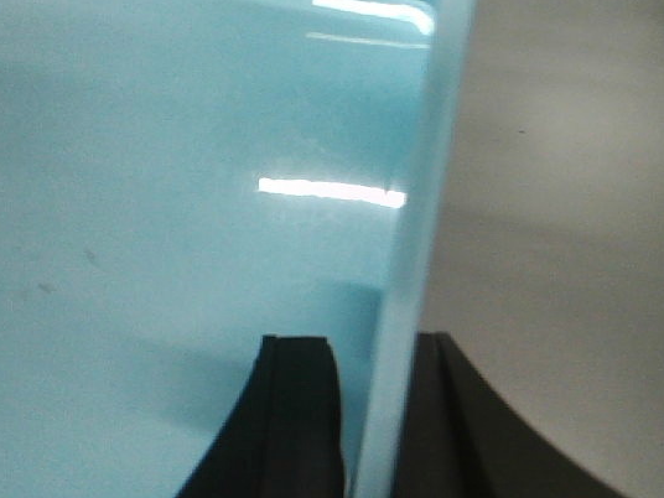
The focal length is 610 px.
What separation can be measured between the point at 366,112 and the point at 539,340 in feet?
3.793

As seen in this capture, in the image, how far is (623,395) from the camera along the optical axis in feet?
3.912

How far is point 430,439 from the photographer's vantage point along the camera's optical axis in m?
0.088

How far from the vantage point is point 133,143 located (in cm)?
21.1

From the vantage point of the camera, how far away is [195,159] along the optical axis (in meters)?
0.211

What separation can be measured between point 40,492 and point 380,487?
0.141 meters

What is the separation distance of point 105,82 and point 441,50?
146mm

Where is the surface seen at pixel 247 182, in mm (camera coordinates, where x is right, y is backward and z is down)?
(-29, -208, -23)

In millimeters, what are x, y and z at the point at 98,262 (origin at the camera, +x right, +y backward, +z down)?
(-76, -205, 4)

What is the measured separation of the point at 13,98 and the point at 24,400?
0.101 m

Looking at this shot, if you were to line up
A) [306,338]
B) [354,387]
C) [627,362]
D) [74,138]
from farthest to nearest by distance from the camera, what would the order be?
[627,362] > [74,138] > [354,387] > [306,338]

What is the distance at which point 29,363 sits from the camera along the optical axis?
19.7cm

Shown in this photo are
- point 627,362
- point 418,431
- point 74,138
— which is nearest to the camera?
point 418,431

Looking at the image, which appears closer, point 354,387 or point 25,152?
point 354,387

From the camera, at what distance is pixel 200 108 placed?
8.34 inches

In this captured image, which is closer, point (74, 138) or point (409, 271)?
point (409, 271)

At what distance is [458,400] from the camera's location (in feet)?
0.297

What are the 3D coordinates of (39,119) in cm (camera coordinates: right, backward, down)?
(-10.1, -21.4, -4.5)

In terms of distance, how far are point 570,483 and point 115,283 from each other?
0.538ft

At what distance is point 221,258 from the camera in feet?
0.660

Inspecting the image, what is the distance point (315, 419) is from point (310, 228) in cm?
11.6

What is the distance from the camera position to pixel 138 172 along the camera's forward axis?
0.689ft
